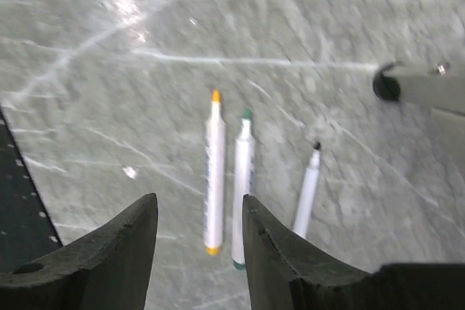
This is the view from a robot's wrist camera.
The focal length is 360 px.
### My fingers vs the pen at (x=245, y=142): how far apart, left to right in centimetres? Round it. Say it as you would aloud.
right: three centimetres

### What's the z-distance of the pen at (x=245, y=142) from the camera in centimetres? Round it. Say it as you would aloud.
twenty-three centimetres

